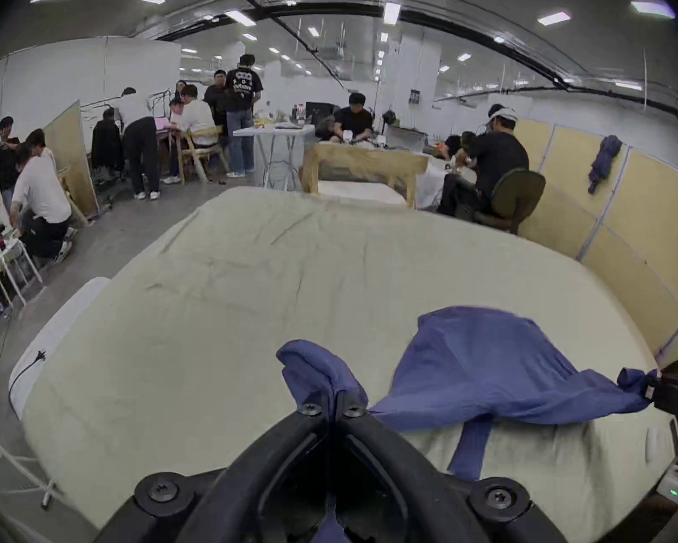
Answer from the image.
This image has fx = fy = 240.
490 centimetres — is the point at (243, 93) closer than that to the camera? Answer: Yep.
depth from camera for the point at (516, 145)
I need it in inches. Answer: Depth: 47.7 inches.
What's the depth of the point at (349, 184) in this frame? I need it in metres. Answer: The point at (349, 184) sits about 1.304 metres away.
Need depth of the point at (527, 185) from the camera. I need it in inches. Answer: It's roughly 45.9 inches from the lens.
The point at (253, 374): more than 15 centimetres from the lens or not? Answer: Yep.
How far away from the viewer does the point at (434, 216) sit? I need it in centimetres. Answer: Maybe 96.1 centimetres.
